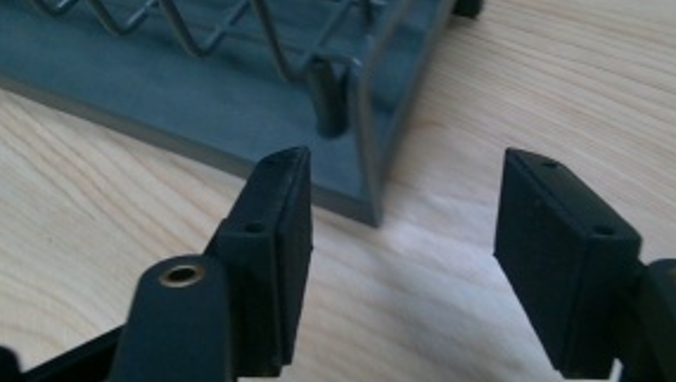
Query: Can you tell how much farther the camera is from the spot at pixel column 423, row 148 than from the spot at pixel column 508, row 262? I need it in millimeters.
Result: 62
Query: Roughly how far is the spot at pixel column 572, row 41 from the spot at pixel column 423, row 148 in the actual scene? I need it in millimeters.
Result: 67
Query: Between the spot at pixel column 572, row 41 and the spot at pixel column 537, row 200, what's closest to the camera?
Result: spot at pixel column 537, row 200
Query: Give me the range from the camera to the spot at pixel column 653, row 155. I need it in millimeters.
Result: 145
Query: Need depth of the spot at pixel column 219, row 214 from the camera. I need it in millimeters.
Result: 159
Query: Guess how far the spot at pixel column 598, row 58 is from the lens. I need it in millimeters.
Result: 166
Query: What's the as-the-crow-flies distance from the spot at pixel column 219, row 214 to the spot at pixel column 537, row 200? I need it in millimeters.
Result: 102
